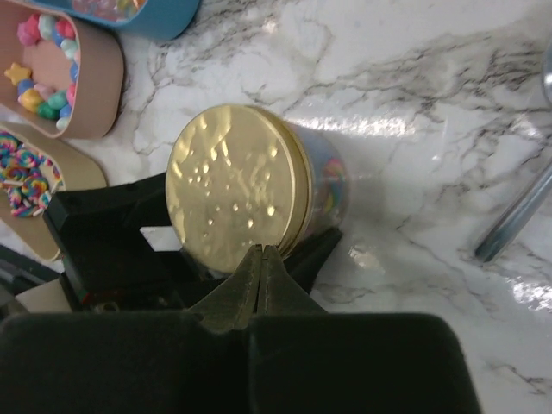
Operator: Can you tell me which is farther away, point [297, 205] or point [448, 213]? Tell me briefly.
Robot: Point [448, 213], I'd say.
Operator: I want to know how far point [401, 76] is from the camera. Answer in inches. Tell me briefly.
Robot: Its depth is about 7.0 inches.
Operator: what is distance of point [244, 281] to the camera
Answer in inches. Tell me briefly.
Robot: Maybe 4.0 inches.
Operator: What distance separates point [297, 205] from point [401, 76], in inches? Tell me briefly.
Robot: 3.8 inches or so.
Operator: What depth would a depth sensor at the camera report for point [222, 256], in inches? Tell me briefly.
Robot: 6.5 inches or so.
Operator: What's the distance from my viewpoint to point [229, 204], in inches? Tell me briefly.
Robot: Point [229, 204] sits about 6.3 inches away.
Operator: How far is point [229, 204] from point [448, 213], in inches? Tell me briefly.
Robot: Looks like 4.4 inches.
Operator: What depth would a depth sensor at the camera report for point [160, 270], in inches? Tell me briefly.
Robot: 7.0 inches or so.
